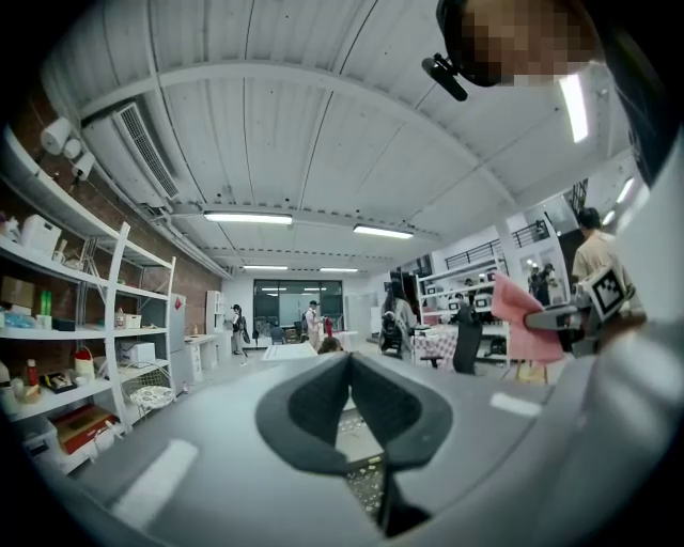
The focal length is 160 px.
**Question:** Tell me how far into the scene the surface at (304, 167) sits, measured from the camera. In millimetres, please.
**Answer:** 1687

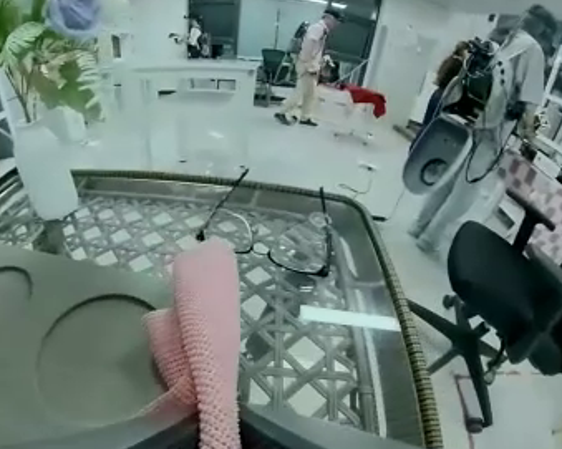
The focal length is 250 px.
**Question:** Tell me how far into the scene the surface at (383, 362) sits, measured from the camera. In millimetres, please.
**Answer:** 201

